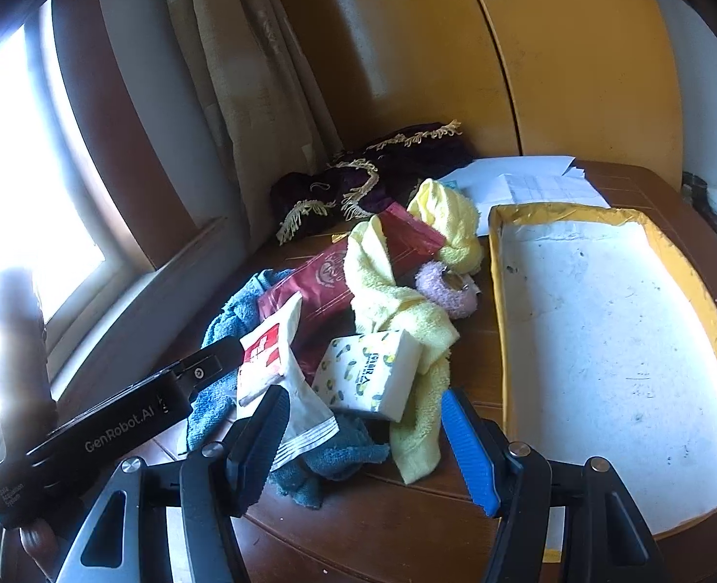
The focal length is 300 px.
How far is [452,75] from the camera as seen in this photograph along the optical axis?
471mm

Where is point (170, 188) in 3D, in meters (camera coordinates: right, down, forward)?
(-0.300, -0.169, 0.391)

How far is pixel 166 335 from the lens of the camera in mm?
385

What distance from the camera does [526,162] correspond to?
0.476 meters

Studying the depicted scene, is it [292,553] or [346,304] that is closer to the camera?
[292,553]

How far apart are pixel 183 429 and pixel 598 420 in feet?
1.091

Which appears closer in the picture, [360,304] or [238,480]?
[238,480]

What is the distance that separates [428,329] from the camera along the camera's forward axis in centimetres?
19.3

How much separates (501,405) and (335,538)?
0.442ft

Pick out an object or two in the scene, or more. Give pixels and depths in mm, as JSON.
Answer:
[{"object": "yellow-rimmed white tray", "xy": [609, 338], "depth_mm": 165}, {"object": "tissue pack", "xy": [375, 372], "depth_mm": 167}, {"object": "yellow towel", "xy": [395, 299], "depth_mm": 207}]

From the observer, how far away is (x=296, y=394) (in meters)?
0.160

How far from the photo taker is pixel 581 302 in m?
0.201

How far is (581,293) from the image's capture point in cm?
20.7

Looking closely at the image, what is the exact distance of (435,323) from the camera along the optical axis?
19.5cm

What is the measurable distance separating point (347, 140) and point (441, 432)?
26.70 inches

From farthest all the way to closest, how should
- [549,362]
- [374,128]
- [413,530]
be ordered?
[374,128]
[549,362]
[413,530]

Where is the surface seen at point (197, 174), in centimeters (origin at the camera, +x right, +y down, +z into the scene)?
(-28.1, -20.9, 44.2)

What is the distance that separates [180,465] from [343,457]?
10.4 centimetres
